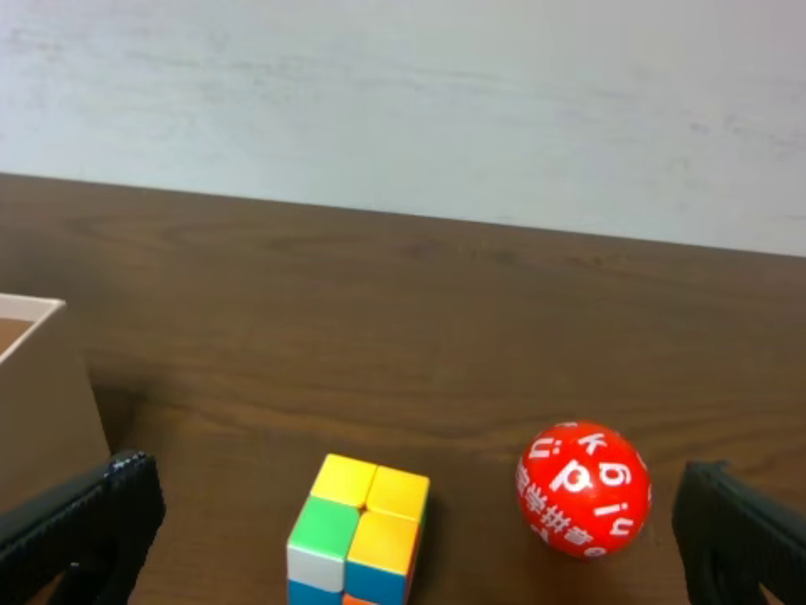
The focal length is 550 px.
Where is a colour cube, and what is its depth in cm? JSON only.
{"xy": [356, 535], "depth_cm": 21.6}
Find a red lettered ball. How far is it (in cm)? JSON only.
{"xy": [585, 489], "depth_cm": 24.1}
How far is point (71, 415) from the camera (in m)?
0.252
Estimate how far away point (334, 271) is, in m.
0.491
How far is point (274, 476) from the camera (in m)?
0.298
